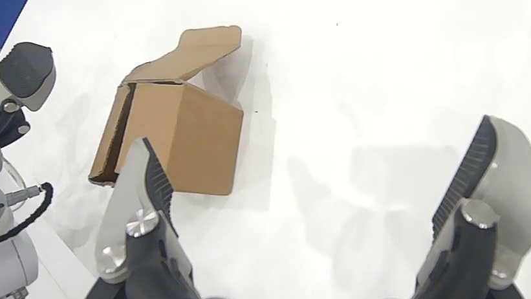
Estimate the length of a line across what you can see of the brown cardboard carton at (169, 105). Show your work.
Actual span ~ 11.1 cm
Endpoints: (114, 100), (242, 112)
Span in the image = sqrt((242 - 114)**2 + (112 - 100)**2) = 129 px
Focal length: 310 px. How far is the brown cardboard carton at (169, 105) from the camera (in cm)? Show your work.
Distance = focal length * actual span / span in the image = 310 * 11.1 / 129 = 26.7 cm
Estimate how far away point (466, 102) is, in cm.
23.4
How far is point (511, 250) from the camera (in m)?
0.078
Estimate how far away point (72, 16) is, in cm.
45.5
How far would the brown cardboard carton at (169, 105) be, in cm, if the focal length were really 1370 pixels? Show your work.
Distance = focal length * actual span / span in the image = 1370 * 11.1 / 129 = 117.9 cm
